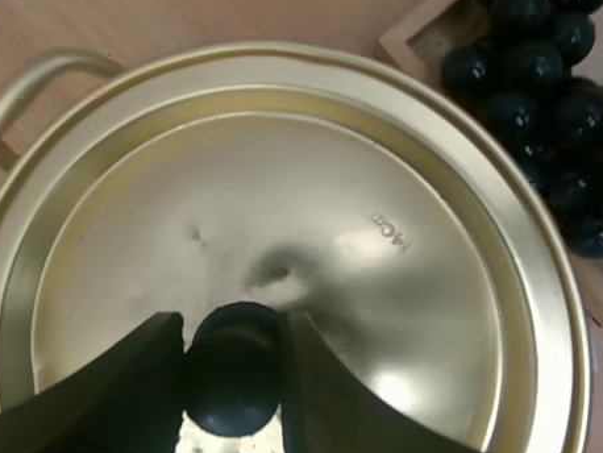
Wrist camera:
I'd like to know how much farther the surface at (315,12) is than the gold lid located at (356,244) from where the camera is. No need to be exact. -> ~9 centimetres
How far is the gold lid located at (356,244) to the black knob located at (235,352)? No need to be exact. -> ~5 centimetres
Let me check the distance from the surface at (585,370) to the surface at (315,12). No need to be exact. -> ~18 centimetres
